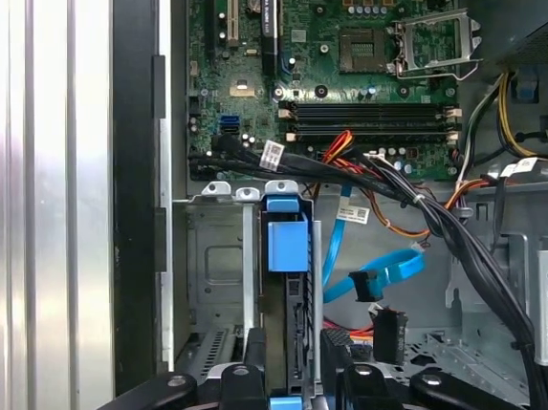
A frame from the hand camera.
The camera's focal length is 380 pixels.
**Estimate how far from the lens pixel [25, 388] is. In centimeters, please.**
Depth: 34.7cm.

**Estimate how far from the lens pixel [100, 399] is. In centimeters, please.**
Depth: 35.1cm.

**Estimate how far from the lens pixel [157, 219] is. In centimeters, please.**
Depth: 18.5cm.

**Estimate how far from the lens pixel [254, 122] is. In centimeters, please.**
Depth: 33.8cm.

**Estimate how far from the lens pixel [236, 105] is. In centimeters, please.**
Depth: 33.8cm.

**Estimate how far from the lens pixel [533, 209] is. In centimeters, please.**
Depth: 25.0cm.

